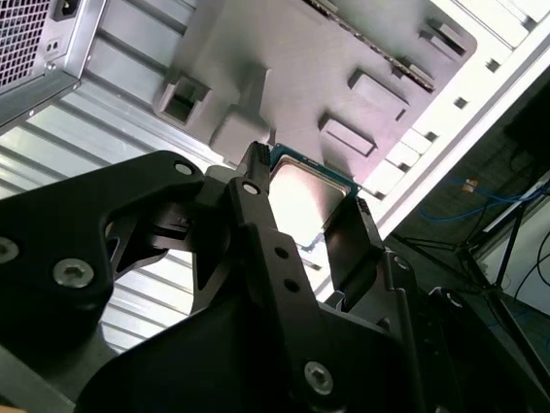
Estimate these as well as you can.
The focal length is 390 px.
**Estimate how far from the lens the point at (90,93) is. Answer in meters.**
Roughly 0.361m.

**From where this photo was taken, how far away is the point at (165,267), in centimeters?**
Roughly 47.6cm.

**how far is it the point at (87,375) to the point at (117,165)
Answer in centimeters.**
Roughly 5.2cm.

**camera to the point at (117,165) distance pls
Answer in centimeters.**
Roughly 9.6cm.

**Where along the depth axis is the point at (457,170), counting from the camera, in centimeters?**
Roughly 134.3cm.

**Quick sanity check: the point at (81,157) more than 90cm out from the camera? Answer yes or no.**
No.

